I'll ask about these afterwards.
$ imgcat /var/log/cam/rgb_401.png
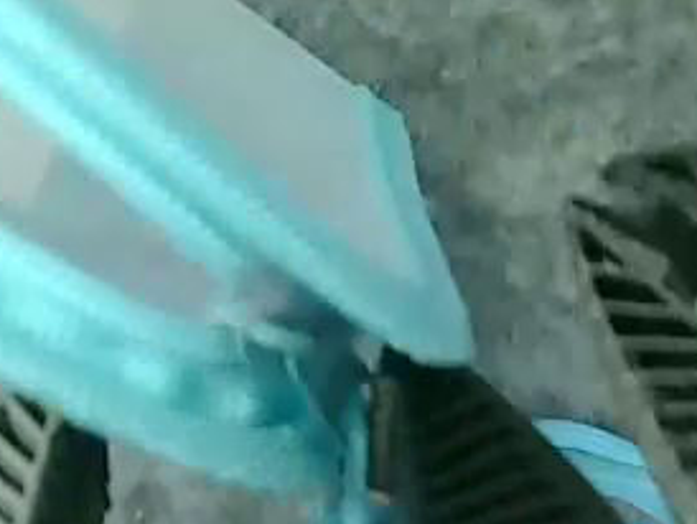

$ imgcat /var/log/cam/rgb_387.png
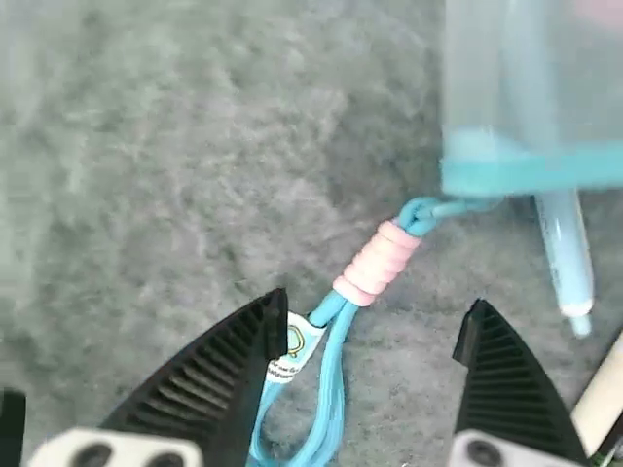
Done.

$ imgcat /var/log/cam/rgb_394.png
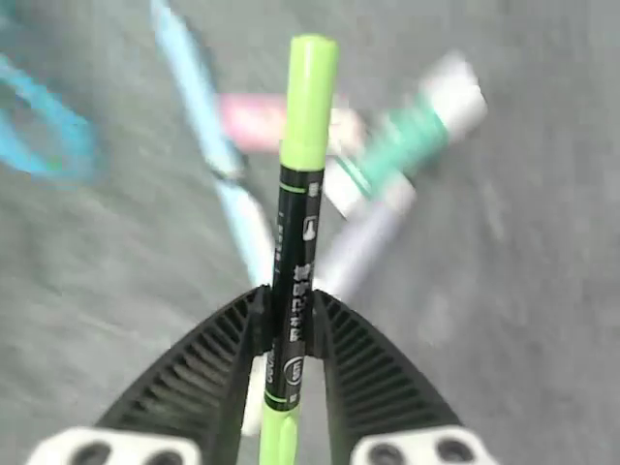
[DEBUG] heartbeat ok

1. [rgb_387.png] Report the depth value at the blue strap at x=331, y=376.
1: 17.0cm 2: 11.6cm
1: 17.0cm
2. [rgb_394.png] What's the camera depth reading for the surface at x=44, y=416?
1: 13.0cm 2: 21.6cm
2: 21.6cm
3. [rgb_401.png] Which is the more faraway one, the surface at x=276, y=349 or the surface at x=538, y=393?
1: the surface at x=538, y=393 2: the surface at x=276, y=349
1: the surface at x=538, y=393
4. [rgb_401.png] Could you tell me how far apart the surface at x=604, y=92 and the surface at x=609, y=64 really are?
0.5cm
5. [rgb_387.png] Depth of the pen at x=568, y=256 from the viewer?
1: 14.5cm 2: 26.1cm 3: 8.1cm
1: 14.5cm
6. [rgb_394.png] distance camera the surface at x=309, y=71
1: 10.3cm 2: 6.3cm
1: 10.3cm
